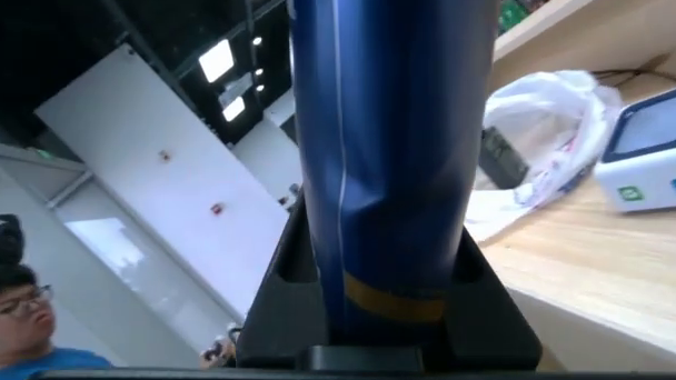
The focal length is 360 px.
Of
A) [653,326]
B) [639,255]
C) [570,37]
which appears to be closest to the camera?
[653,326]

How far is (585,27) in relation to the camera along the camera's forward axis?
0.67 metres

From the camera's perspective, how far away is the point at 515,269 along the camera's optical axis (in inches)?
18.08

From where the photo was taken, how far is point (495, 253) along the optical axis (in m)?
0.52

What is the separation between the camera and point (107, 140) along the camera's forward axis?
3.00 meters

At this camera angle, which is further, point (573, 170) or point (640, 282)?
point (573, 170)

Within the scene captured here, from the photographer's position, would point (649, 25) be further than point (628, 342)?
Yes

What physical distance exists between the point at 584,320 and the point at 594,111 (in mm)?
306

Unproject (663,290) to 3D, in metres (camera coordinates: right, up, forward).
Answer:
(0.271, -0.084, 0.298)

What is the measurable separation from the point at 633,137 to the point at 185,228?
10.215 feet

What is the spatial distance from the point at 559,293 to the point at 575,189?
173 mm

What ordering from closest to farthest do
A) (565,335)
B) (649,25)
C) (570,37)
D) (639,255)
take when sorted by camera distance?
(639,255)
(565,335)
(649,25)
(570,37)

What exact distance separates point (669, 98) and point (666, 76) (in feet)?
0.75

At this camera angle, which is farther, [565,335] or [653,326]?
[565,335]

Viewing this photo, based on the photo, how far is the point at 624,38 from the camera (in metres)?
0.63

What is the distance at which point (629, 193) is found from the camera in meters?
0.36

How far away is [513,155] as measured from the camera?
0.62 m

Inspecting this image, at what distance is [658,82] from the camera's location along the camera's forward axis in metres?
0.53

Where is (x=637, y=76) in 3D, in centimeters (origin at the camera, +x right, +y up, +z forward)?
(49.5, 18.8, 59.0)

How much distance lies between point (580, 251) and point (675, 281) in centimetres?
10.2

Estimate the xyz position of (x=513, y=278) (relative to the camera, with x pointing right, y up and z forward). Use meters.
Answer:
(0.220, -0.111, 0.452)

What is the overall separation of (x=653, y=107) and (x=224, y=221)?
3.00 m

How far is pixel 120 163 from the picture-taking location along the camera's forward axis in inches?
117.91
